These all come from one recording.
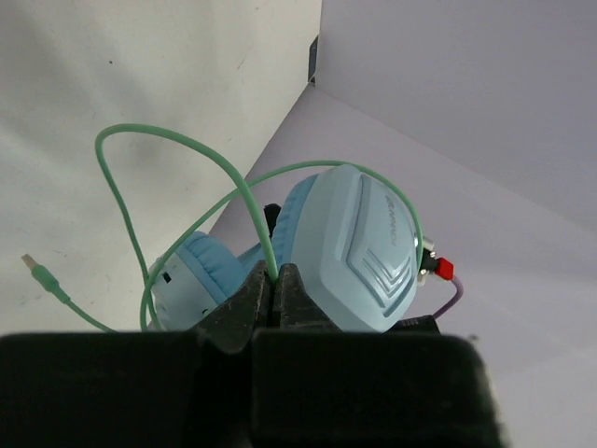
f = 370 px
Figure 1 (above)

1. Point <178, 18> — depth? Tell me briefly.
Close to 340 millimeters.
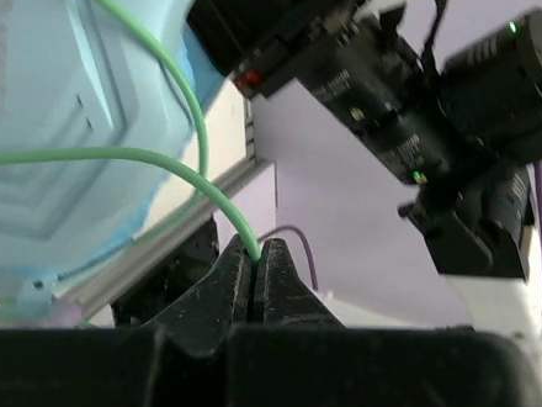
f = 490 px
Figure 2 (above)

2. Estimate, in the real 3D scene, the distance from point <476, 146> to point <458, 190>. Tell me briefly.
Close to 30 millimeters.
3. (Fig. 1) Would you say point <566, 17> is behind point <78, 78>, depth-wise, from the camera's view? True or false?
true
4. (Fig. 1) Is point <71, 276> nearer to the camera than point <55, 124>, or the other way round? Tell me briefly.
Point <55, 124>.
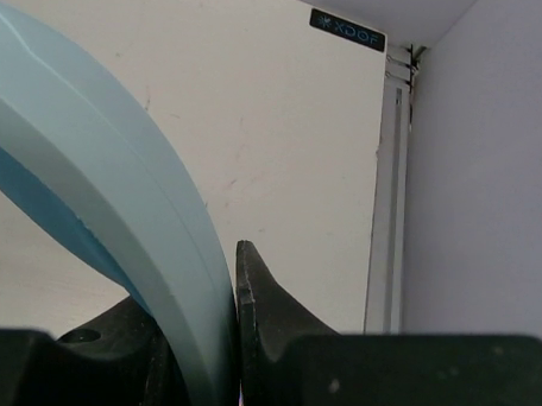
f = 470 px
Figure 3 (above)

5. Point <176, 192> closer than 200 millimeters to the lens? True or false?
true
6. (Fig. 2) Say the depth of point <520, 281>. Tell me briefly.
I'd estimate 313 millimeters.
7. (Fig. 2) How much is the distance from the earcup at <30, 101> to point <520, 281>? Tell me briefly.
Estimated: 300 millimeters.
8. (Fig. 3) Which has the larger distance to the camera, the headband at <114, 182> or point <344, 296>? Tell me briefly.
Point <344, 296>, I'd say.
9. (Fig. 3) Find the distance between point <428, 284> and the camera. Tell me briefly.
522 millimeters from the camera.
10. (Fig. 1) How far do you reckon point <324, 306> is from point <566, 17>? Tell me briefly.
About 522 millimeters apart.
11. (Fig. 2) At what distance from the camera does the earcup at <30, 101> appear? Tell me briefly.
Approximately 153 millimeters.
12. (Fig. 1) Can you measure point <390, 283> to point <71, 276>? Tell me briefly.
Best guess: 358 millimeters.
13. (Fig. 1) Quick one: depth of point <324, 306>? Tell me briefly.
Roughly 173 millimeters.
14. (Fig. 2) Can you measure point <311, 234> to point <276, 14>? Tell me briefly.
Just about 677 millimeters.
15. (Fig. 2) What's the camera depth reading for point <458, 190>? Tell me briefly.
The depth is 303 millimeters.
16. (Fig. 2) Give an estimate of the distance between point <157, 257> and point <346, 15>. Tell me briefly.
Best guess: 433 millimeters.
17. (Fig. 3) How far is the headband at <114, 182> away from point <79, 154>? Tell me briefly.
About 7 millimeters apart.
